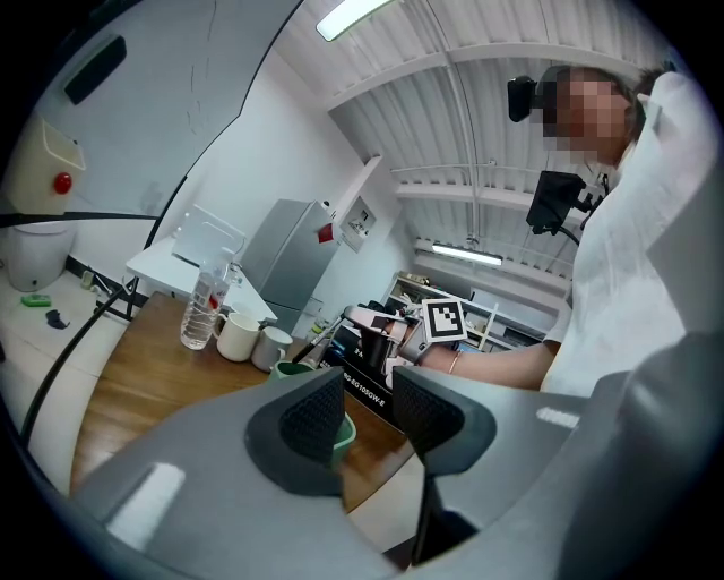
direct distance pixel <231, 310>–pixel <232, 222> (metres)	1.39
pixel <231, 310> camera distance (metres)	0.39
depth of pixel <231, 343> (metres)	0.33
